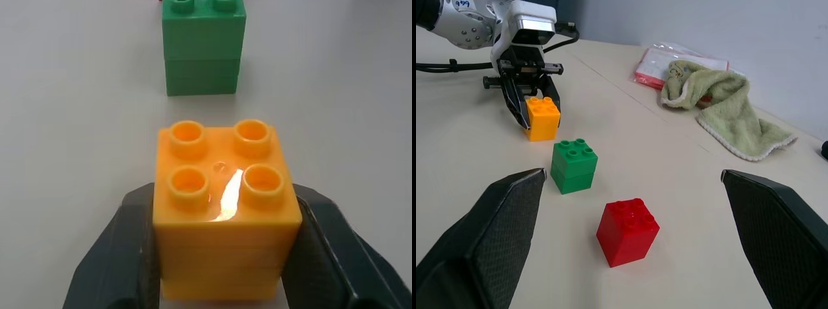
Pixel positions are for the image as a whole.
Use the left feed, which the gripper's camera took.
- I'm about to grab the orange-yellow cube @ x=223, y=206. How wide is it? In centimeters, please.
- 3.1 cm.
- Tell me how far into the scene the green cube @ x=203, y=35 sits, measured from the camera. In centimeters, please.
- 13.5 cm.
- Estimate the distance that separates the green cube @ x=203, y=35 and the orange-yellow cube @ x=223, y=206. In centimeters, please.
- 8.7 cm.
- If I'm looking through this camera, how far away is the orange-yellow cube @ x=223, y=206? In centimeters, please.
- 7.3 cm.
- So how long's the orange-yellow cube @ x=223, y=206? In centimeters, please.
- 4.4 cm.
